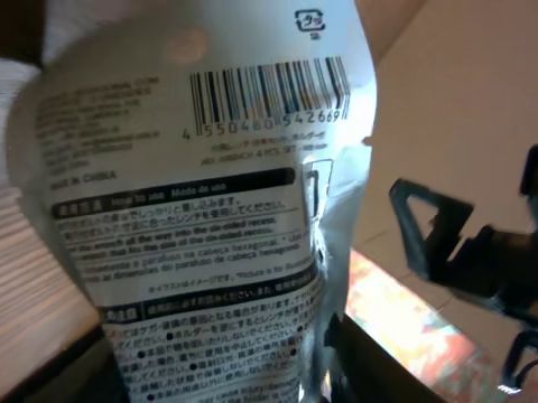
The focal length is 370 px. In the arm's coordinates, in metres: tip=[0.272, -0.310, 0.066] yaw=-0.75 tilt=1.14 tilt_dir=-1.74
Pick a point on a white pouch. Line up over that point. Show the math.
White pouch: pixel (205, 202)
Going straight down, the gripper lands at: (30, 147)
Offset right in the image ≈ 0.015 m
Offset up in the image ≈ 0.036 m, after correcting for the viewing angle (in raw pixels, the point is below the landing spot)
Image right, in the arm's axes = (cos(yaw), sin(yaw)) = (cos(-0.75), sin(-0.75)) = (0.732, -0.682)
Image up, in the arm's axes = (-sin(yaw), cos(yaw)) = (0.682, 0.732)
Move = offset right × image right + offset up × image up = 0.015 × (0.732, -0.682) + 0.036 × (0.682, 0.732) = (0.036, 0.016) m
Target = tip + move = (0.272, -0.310) + (0.036, 0.016) = (0.308, -0.294) m
Distance to move = √(0.036² + 0.016²) = 0.039 m
Lined up before moving (within 0.02 m)? 0.039 ≥ 0.02, so no
